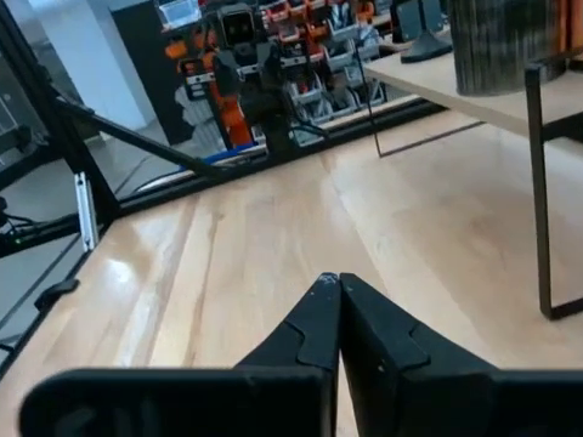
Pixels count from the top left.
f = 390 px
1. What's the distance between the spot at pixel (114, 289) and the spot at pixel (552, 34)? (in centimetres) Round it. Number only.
54
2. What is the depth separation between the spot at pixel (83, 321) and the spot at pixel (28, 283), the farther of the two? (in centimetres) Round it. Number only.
251
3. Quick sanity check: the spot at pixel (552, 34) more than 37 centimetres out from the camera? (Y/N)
N
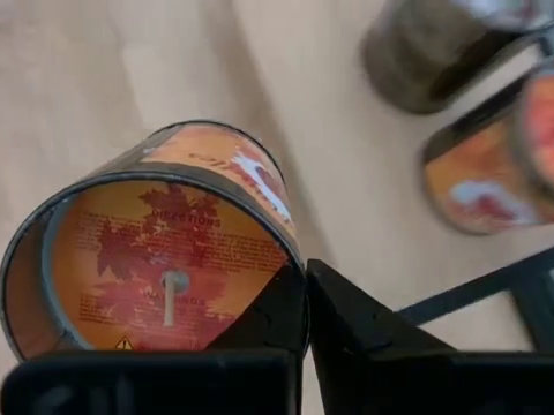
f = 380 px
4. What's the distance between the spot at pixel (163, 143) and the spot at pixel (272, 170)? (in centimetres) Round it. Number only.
4
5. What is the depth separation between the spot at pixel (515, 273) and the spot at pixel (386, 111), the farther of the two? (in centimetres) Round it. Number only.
4
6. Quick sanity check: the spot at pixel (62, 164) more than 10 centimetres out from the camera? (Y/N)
Y
